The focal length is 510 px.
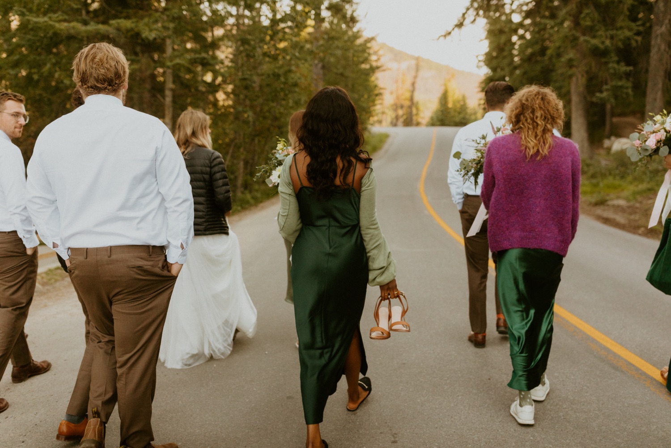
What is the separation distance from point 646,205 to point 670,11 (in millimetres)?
8016

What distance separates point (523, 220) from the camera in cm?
361

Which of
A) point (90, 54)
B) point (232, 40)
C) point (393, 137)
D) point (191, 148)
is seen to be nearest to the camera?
point (90, 54)

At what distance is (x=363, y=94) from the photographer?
122 ft

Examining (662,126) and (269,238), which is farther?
(269,238)

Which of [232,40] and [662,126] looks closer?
[662,126]

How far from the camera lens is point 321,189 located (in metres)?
3.19

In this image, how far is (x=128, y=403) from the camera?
299 cm

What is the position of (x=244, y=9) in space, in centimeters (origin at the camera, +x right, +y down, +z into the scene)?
(-247, -585, 1402)

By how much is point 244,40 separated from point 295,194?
12.8 m

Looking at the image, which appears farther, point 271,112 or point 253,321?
point 271,112

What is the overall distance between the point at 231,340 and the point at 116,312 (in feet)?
7.50

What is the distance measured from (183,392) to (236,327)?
1.05 metres

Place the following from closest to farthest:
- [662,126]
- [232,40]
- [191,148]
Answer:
[662,126]
[191,148]
[232,40]

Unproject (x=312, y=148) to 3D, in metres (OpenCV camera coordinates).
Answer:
(-0.14, -0.46, 3.16)

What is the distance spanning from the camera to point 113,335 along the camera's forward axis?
3.11 metres

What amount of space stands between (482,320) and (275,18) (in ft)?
40.6

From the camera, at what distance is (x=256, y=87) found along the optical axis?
16.0m

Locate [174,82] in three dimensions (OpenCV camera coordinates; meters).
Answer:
(-4.65, -4.08, 14.81)

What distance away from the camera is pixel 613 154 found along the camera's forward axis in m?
19.2

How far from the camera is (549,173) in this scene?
3.51 metres

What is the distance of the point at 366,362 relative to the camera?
427cm

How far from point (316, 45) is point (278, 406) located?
1978cm
